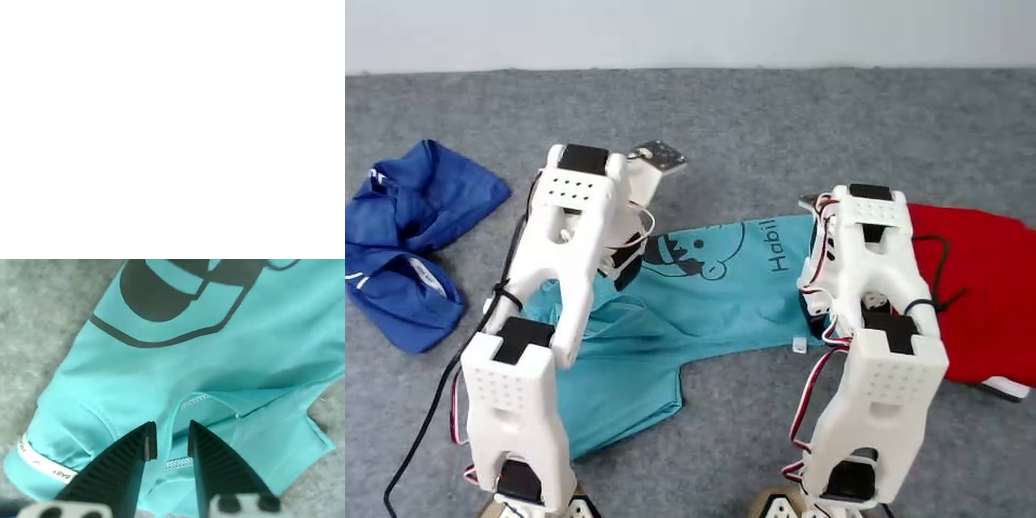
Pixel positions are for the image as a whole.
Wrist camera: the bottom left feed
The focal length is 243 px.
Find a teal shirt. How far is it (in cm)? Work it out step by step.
Pixel: (215, 367)
Opposite edges: (46, 388), (326, 388)
Size in the image = 326 − 46 = 280 px
Physical size ≈ 17.3 cm
Depth = focal length × physical size / size in the image = 243 × 17.3 / 280 = 15.0 cm
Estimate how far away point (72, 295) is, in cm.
12.8
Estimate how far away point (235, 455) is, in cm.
10.2
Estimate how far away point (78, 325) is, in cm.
13.5
